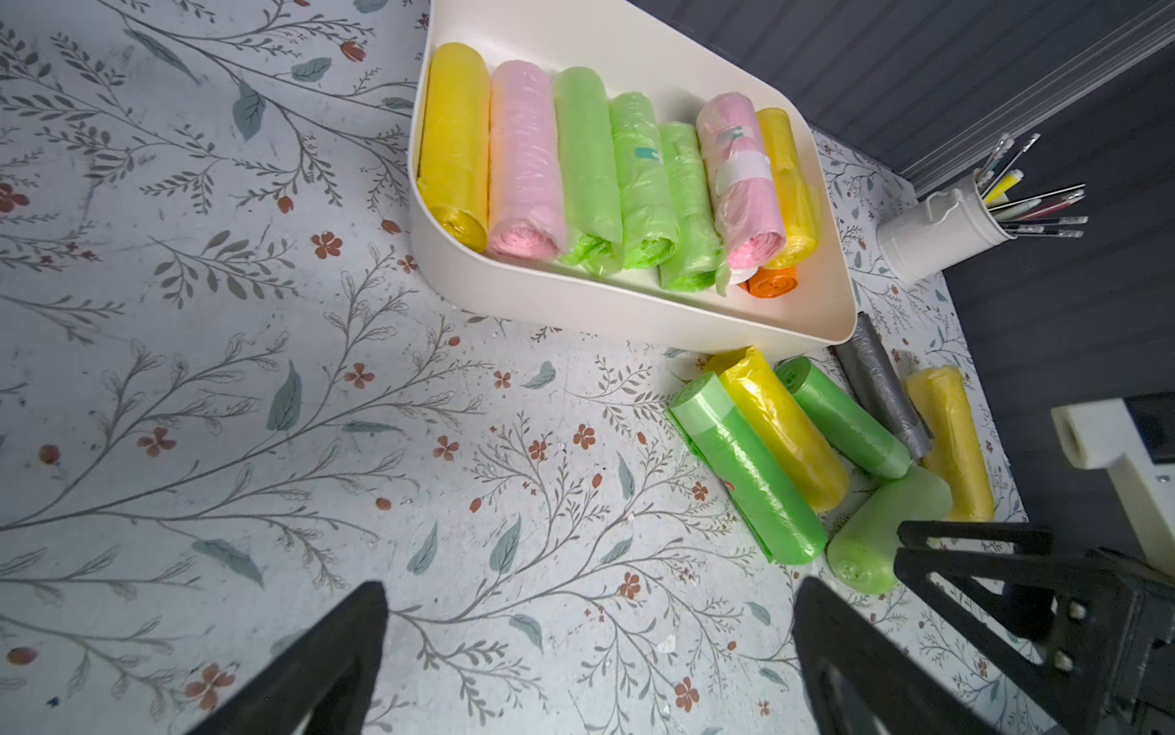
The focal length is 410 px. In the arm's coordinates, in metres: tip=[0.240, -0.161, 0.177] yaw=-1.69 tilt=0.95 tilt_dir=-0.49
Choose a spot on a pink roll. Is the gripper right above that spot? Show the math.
Pink roll: at (528, 228)
Spot straight below the gripper: (454, 570)
Error right in the picture: about 0.015 m
Error up in the picture: about 0.187 m
Picture right, in the arm's axes = (cos(yaw), sin(yaw)) = (cos(-1.69), sin(-1.69)) = (-0.119, -0.993)
Picture up, in the arm's axes = (-sin(yaw), cos(yaw)) = (0.993, -0.119)
Move = error right * picture right + error up * picture up = 0.015 * (-0.119, -0.993) + 0.187 * (0.993, -0.119) = (0.184, -0.037) m
Goal = tip + move = (0.240, -0.161) + (0.184, -0.037) = (0.424, -0.198) m
Length of the move = sqrt(0.184^2 + (-0.037)^2) = 0.188 m
Lined up (within 0.02 m)? 0.188 >= 0.02, so no
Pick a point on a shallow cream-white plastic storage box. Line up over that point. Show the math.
Shallow cream-white plastic storage box: at (601, 34)
Spot straight below the gripper: (454, 570)
Error right in the picture: about 0.065 m
Error up in the picture: about 0.385 m
Picture right, in the arm's axes = (cos(yaw), sin(yaw)) = (cos(-1.69), sin(-1.69)) = (-0.119, -0.993)
Picture up, in the arm's axes = (-sin(yaw), cos(yaw)) = (0.993, -0.119)
Move = error right * picture right + error up * picture up = 0.065 * (-0.119, -0.993) + 0.385 * (0.993, -0.119) = (0.375, -0.110) m
Goal = tip + move = (0.240, -0.161) + (0.375, -0.110) = (0.615, -0.271) m
Length of the move = sqrt(0.375^2 + (-0.110)^2) = 0.391 m
Already lined up (within 0.02 m)? 0.391 >= 0.02, so no
